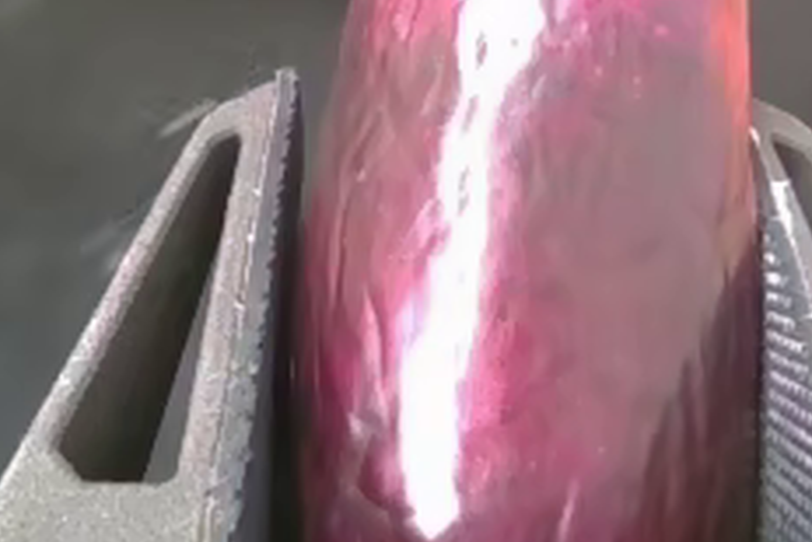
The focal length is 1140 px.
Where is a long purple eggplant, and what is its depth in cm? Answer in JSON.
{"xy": [530, 267], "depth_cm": 9.3}
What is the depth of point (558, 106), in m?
0.10
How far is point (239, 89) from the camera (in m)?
0.28
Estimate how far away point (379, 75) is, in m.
0.10
